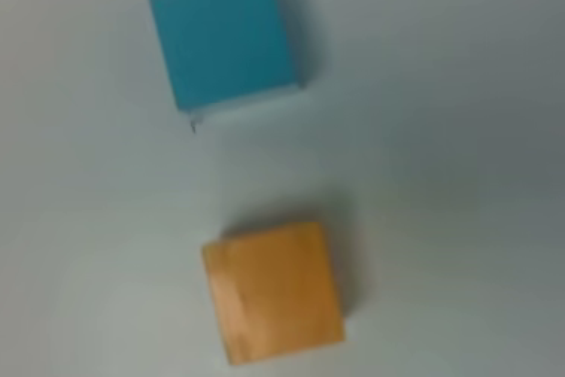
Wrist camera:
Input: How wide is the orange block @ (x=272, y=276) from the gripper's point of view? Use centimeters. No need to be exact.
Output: Around 4 centimeters across.
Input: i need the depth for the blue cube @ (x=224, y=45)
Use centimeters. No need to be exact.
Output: Estimated at 30 centimeters.
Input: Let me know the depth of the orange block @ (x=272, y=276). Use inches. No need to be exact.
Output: That's 12 inches.
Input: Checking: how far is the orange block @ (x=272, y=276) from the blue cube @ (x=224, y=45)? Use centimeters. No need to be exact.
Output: ~8 centimeters
